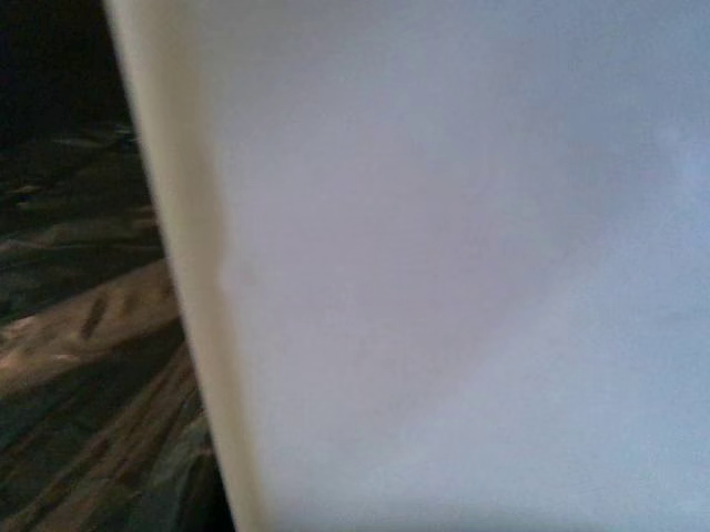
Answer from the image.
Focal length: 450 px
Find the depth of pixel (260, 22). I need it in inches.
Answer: Looks like 3.4in.
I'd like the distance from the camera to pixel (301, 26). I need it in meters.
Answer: About 0.085m from the camera.
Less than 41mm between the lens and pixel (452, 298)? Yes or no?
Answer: no
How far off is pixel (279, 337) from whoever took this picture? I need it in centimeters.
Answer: Roughly 9.0cm from the viewpoint.
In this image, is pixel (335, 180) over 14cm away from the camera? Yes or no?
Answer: no
